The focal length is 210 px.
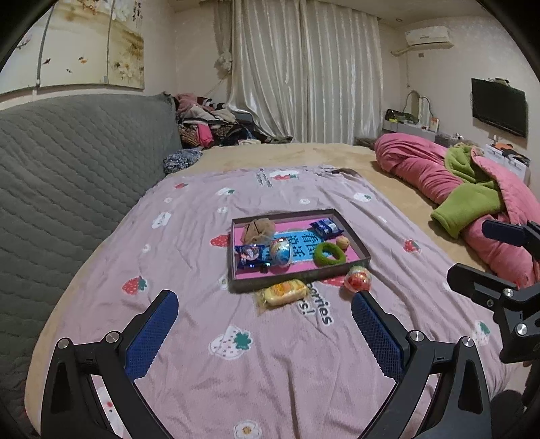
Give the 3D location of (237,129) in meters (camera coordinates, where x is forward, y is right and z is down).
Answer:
(1.863, -0.289, -1.000)

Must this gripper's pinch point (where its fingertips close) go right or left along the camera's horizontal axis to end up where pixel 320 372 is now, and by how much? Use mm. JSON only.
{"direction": "right", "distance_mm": 79}

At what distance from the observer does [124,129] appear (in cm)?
76.7

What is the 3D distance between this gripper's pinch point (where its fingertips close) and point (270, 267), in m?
0.33

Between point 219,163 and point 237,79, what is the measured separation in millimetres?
1720

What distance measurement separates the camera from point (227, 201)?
713 millimetres

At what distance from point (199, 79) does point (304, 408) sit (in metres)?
3.02

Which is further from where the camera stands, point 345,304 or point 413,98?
point 413,98

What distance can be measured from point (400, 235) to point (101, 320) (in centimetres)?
76.4

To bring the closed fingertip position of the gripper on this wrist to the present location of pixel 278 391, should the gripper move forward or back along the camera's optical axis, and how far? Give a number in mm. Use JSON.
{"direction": "forward", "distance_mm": 95}

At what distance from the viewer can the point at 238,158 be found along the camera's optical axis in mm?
1293

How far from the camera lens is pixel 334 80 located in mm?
2201

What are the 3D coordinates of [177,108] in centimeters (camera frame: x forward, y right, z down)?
(157.8, -83.9, -115.5)

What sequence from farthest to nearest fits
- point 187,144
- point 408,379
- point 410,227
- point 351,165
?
1. point 187,144
2. point 351,165
3. point 410,227
4. point 408,379

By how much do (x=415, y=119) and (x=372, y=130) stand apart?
810mm

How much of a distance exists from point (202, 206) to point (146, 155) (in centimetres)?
64.1

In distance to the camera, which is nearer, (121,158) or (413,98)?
(121,158)

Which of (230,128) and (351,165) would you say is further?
(230,128)

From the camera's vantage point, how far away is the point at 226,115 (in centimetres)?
190.6

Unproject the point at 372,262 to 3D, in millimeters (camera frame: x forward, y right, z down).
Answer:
(437, 246, 73)

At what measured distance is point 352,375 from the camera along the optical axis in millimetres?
230

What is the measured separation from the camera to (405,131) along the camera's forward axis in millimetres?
2205

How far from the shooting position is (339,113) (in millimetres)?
2487

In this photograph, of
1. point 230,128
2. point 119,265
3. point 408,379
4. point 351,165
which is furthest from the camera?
point 230,128

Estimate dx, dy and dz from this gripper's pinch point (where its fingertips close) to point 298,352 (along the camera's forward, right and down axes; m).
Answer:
(0.150, 0.049, 0.151)

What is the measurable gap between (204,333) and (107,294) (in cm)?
25.6

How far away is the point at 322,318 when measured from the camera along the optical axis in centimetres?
33.3
